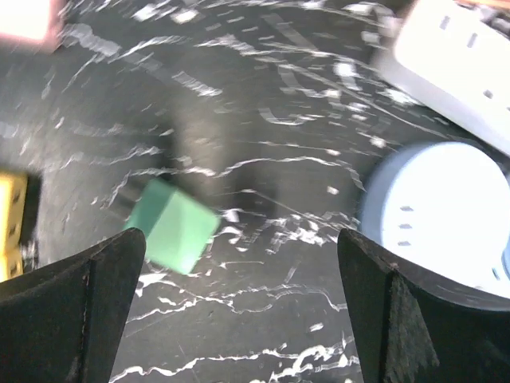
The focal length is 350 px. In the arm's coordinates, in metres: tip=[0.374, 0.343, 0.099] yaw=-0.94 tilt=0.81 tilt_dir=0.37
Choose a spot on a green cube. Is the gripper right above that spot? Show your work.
Green cube: at (178, 223)
Spot straight below the gripper: (216, 215)
Offset right in the picture ≈ -0.023 m
Offset up in the picture ≈ -0.003 m
Picture right, in the arm's axes = (cos(yaw), sin(yaw)) = (cos(-0.94), sin(-0.94)) = (0.590, -0.808)
Picture up, in the arm's axes = (-sin(yaw), cos(yaw)) = (0.808, 0.590)
Move = offset right × picture right + offset up × picture up = -0.023 × (0.590, -0.808) + (-0.003) × (0.808, 0.590) = (-0.016, 0.017) m
New position = tip + move = (0.374, 0.343) + (-0.016, 0.017) = (0.358, 0.360) m
Length of the move = √((-0.016)² + 0.017²) = 0.023 m
Lined up (within 0.02 m)? 0.023 ≥ 0.02, so no
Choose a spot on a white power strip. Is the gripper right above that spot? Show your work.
White power strip: at (452, 63)
Spot straight below the gripper: (216, 215)
Offset right in the picture ≈ 0.147 m
Offset up in the picture ≈ 0.092 m
Picture right, in the arm's axes = (cos(yaw), sin(yaw)) = (cos(-0.94), sin(-0.94)) = (0.590, -0.808)
Picture up, in the arm's axes = (-sin(yaw), cos(yaw)) = (0.808, 0.590)
Move = offset right × picture right + offset up × picture up = 0.147 × (0.590, -0.808) + 0.092 × (0.808, 0.590) = (0.161, -0.064) m
New position = tip + move = (0.374, 0.343) + (0.161, -0.064) = (0.535, 0.279) m
Length of the move = √(0.161² + (-0.064)²) = 0.173 m
Lined up (within 0.02 m)? 0.173 ≥ 0.02, so no
